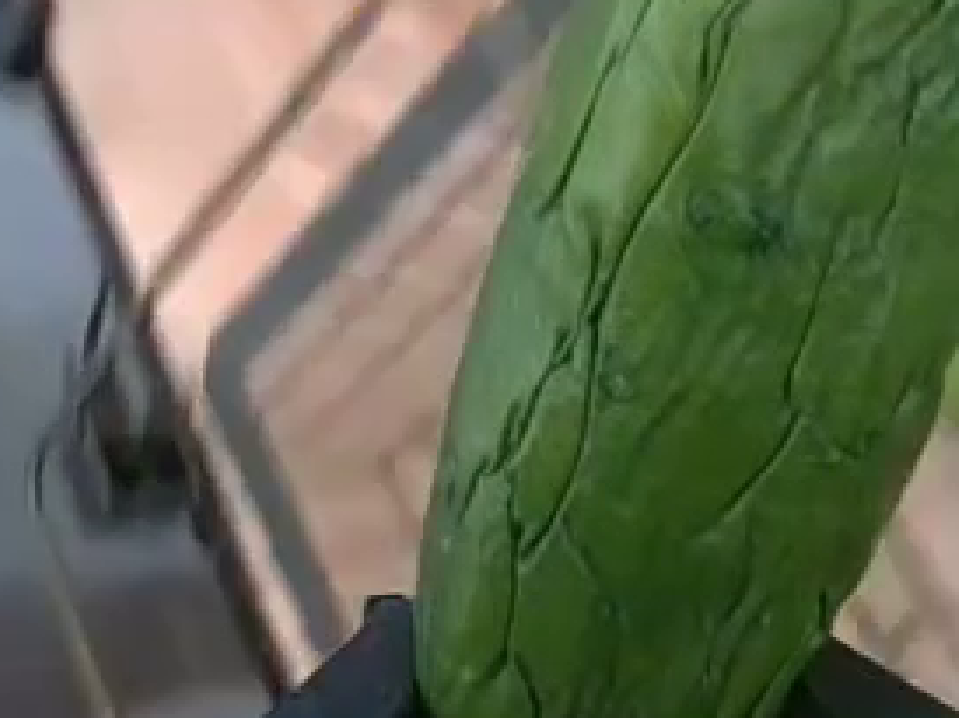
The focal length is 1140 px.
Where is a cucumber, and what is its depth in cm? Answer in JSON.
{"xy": [848, 15], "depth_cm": 6.0}
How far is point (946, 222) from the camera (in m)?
0.066
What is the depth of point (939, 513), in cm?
29.5
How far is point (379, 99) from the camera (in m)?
0.420
